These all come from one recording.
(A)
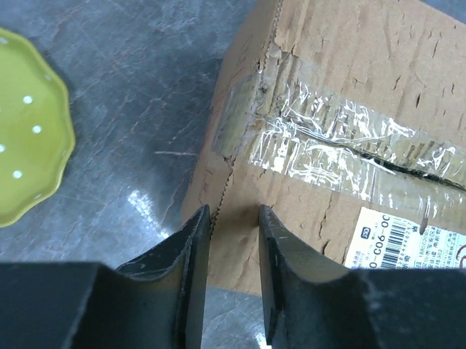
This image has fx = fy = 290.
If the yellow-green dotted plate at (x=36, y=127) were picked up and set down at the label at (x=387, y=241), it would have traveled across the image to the right.
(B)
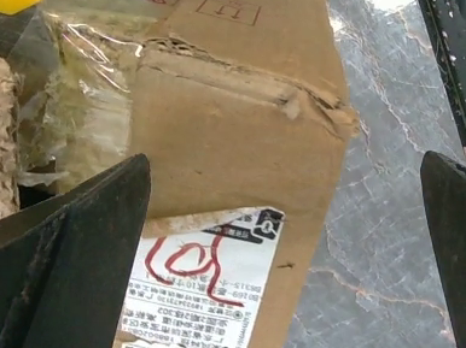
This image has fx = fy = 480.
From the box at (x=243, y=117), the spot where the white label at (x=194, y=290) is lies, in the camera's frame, 2.2 cm to the left, 6.7 cm down and 3.4 cm forward.
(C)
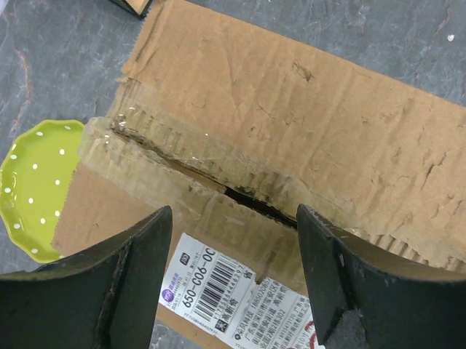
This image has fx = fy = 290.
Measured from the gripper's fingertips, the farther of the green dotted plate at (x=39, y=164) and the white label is the green dotted plate.
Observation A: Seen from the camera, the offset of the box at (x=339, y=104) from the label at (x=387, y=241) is 3.3 cm to the left, 8.1 cm up and 0.9 cm back.
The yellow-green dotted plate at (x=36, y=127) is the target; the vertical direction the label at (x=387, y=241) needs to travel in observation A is up.
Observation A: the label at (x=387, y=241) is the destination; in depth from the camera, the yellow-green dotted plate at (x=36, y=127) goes closer
